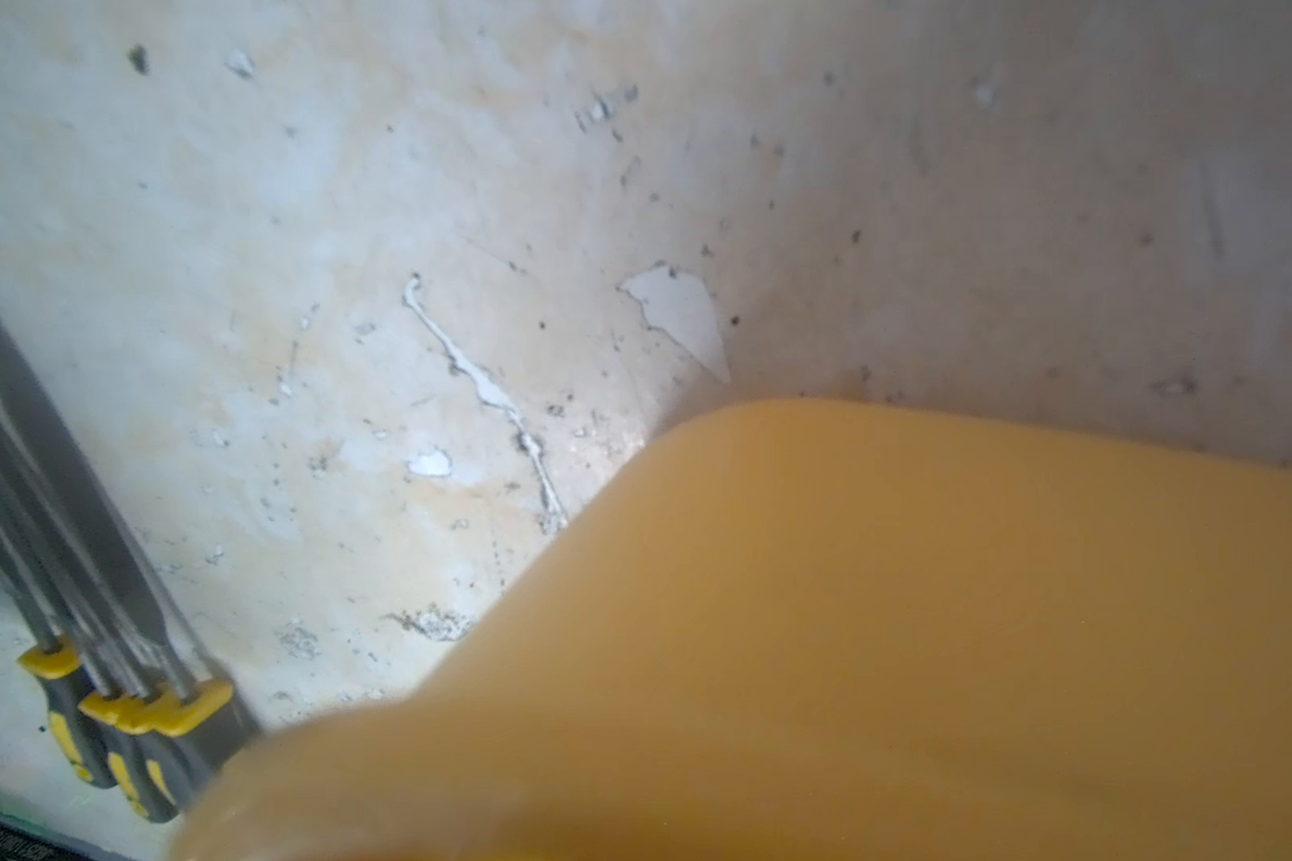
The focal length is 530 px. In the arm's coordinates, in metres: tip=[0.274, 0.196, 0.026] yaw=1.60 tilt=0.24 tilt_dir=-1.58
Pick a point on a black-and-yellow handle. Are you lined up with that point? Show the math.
Black-and-yellow handle: pixel (82, 729)
Going straight down, the gripper lands at: (743, 650)
Offset right in the picture ≈ -0.222 m
Offset up in the picture ≈ -0.078 m
Picture right, in the arm's axes = (cos(yaw), sin(yaw)) = (cos(1.60), sin(1.60)) = (-0.029, 1.000)
Picture up, in the arm's axes = (-sin(yaw), cos(yaw)) = (-1.000, -0.029)
Move = offset right × picture right + offset up × picture up = -0.222 × (-0.029, 1.000) + (-0.078) × (-1.000, -0.029) = (0.084, -0.220) m
Goal = tip + move = (0.274, 0.196) + (0.084, -0.220) = (0.358, -0.024) m
Distance to move = √(0.084² + (-0.220)²) = 0.235 m
Lined up (within 0.02 m)? 0.235 ≥ 0.02, so no
